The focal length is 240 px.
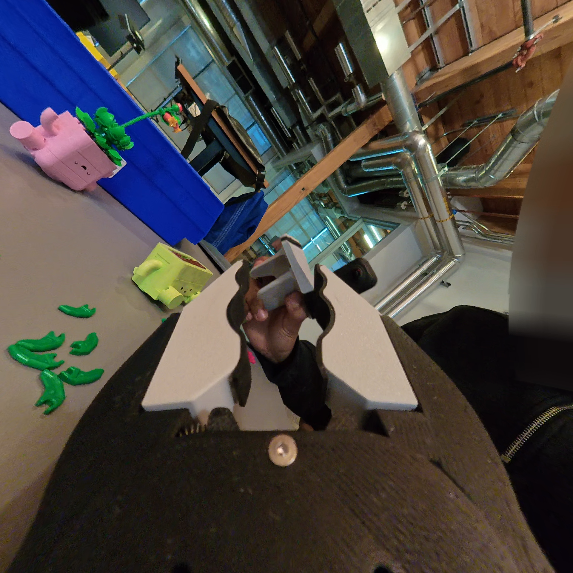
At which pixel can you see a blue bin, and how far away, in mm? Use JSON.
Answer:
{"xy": [139, 173], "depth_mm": 310}

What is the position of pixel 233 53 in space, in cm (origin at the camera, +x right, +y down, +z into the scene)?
(-108.6, -475.3, 489.9)

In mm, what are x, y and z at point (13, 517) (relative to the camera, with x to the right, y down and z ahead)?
(-80, 68, 71)

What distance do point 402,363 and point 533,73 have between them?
131.71 inches

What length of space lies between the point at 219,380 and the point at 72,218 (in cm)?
22.9

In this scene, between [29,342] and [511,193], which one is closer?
[29,342]

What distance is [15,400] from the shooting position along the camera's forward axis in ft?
0.296

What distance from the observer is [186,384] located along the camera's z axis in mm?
67

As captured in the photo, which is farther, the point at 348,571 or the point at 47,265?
the point at 47,265

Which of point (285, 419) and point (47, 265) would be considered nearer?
point (47, 265)

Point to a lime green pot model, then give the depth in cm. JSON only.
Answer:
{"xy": [173, 279], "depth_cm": 21.0}

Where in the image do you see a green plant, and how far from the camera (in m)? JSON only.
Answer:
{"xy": [105, 133], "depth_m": 0.225}

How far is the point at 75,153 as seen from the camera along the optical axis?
0.212m

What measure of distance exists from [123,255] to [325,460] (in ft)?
0.836

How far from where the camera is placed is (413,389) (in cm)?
6.7

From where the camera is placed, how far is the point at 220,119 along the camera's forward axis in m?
1.388

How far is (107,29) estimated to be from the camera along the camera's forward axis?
10.886 feet

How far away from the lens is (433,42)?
2394 mm

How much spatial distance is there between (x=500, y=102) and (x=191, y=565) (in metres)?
3.636

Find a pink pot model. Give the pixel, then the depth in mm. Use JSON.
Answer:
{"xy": [71, 155], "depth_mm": 210}

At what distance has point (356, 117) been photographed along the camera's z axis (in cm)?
355.2
